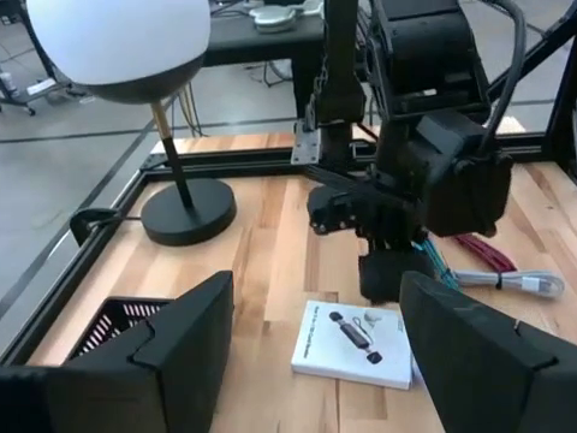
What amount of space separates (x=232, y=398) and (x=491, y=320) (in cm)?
36.3

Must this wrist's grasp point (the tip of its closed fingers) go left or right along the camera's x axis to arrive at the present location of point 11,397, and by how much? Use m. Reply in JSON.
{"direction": "left", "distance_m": 0.034}

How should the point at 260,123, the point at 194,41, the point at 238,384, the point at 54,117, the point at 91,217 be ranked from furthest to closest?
the point at 54,117 > the point at 260,123 > the point at 91,217 > the point at 194,41 > the point at 238,384

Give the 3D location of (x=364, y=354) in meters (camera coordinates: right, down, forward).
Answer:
(0.076, 0.138, 0.390)

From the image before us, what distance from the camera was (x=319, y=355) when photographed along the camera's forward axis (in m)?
0.39

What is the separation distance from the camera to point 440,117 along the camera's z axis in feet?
0.88

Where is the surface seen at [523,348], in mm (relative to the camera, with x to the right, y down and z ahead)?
(39, 22, 64)

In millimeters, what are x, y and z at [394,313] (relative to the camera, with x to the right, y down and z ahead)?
(116, 106, 426)

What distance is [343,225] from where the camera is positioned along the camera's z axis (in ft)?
1.17

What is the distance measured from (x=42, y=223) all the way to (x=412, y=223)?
235.0 cm

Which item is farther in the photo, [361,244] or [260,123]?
[260,123]

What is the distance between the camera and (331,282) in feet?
1.63

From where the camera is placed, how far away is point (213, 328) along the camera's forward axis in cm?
8.3

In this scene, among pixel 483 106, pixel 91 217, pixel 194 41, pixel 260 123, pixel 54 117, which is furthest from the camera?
pixel 54 117

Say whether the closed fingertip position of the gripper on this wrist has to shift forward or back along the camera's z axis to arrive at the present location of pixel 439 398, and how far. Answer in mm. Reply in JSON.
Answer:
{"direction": "back", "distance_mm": 24}

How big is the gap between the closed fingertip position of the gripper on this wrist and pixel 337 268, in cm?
41.0

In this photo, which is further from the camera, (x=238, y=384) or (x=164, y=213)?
(x=164, y=213)

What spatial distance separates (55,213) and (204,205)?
200.6 cm

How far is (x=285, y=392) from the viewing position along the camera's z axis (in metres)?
0.38

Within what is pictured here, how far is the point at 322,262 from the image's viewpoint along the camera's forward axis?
52.7 cm

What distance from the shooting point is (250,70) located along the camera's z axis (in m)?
3.69

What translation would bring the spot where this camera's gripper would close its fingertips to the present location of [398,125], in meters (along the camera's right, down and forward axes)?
(0.072, -0.087, 0.180)

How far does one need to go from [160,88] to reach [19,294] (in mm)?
1710

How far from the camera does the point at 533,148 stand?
663mm

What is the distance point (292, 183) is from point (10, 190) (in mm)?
2585

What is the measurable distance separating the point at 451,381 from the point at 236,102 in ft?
10.35

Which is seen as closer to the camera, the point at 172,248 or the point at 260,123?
the point at 172,248
